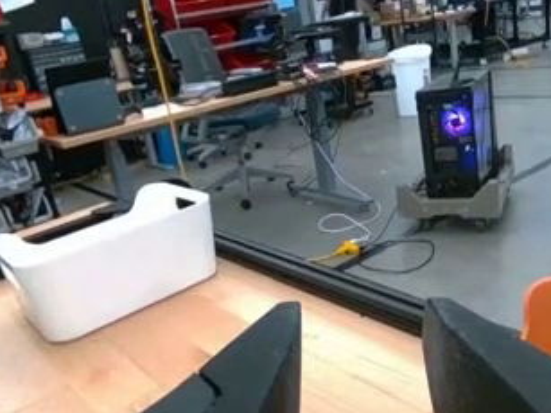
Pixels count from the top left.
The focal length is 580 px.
Camera distance of the spot at (462, 123), in m? Round it. Return JSON.

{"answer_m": 2.6}

What is the depth separation between the spot at (480, 144) and the spot at (476, 35), the farther of the two, in m? Round it. Return JSON.

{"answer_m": 2.5}

Estimate the distance from the camera to the spot at (386, 252). (in m) Round it. Return JSON.

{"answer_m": 2.6}

Can you tell if the spot at (415, 9) is closer to the camera than the spot at (381, 60)? Return JSON.

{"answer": false}

Please determine how far apart the spot at (381, 60) and the spot at (4, 99) are. (in m) Round it. Return JSON.

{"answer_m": 2.0}

How far back from the lens is the spot at (4, 99), in m? Round it. Return JSON.

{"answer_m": 2.7}

What distance separates the spot at (462, 123) from the spot at (415, 9), in m? Round it. Return JSON.

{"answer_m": 2.8}

